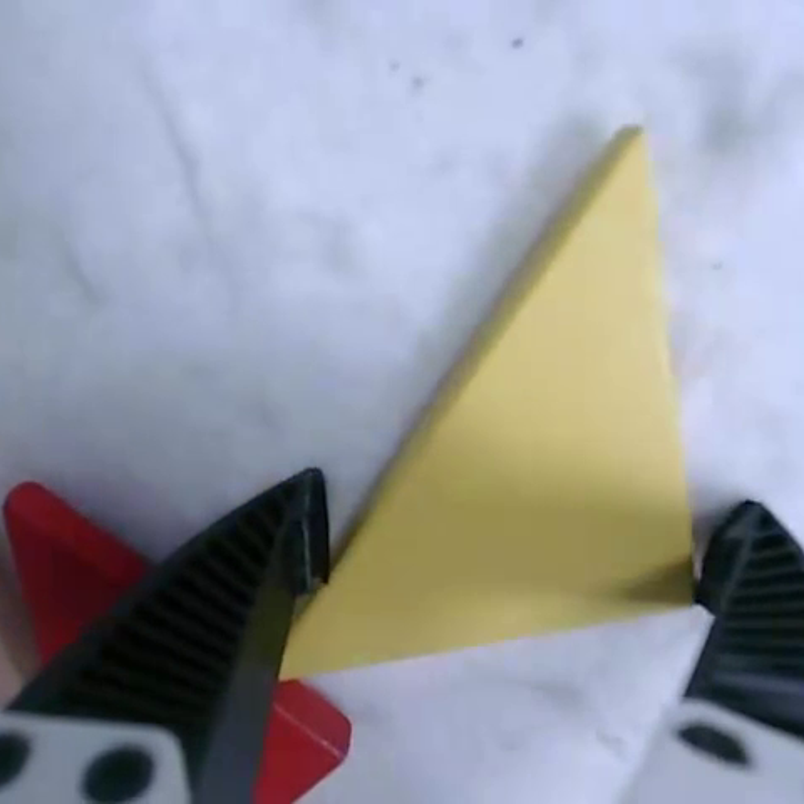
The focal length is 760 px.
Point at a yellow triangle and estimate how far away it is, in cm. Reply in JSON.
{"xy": [528, 515], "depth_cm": 11.2}
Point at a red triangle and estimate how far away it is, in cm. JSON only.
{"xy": [74, 570], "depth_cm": 11.9}
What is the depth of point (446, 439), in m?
0.11
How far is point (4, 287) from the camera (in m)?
0.11
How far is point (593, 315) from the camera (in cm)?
10.1
